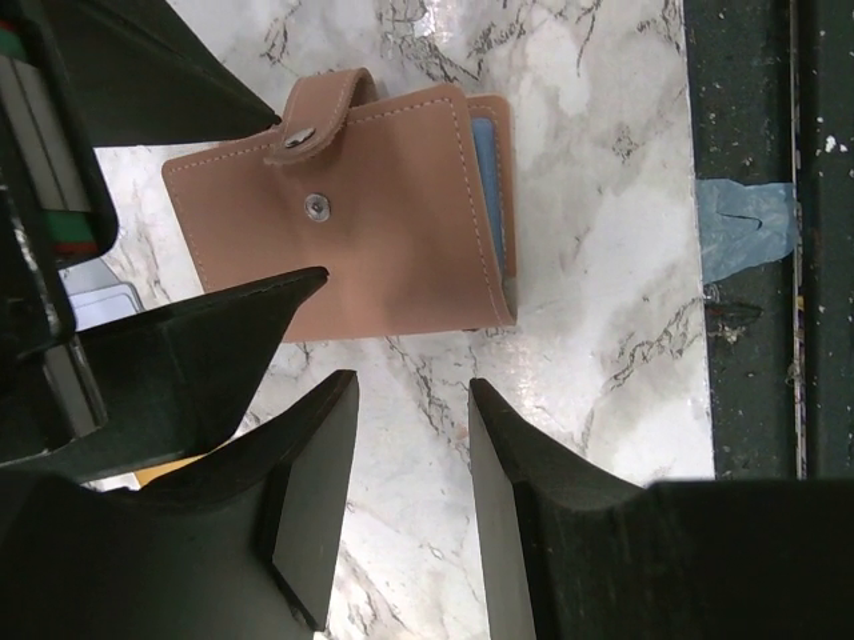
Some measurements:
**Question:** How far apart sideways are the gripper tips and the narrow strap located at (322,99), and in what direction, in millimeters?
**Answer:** 25 mm to the left.

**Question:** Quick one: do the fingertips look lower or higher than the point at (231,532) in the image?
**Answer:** The fingertips are higher in the image.

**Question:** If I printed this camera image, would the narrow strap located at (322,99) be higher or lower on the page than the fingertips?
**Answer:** In the camera image, the narrow strap located at (322,99) appears higher than the fingertips.

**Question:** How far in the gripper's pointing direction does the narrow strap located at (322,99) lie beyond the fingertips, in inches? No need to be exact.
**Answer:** It's 3 in.

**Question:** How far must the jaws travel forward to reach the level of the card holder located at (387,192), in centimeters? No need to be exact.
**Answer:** About 5 cm.

